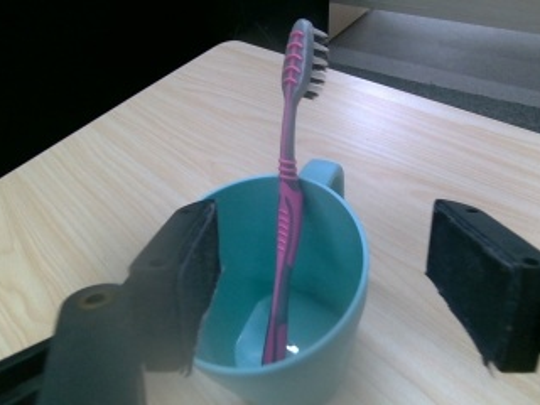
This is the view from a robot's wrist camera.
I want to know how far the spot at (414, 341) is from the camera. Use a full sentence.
From where the picture was taken, the spot at (414, 341) is about 20.3 centimeters away.
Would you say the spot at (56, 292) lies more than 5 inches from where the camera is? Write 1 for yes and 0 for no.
1
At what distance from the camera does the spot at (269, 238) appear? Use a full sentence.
From where the picture was taken, the spot at (269, 238) is about 19.8 centimeters away.
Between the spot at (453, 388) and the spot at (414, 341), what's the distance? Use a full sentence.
The distance from the spot at (453, 388) to the spot at (414, 341) is 2.9 centimeters.
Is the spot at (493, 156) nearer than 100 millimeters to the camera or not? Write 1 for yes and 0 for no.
0
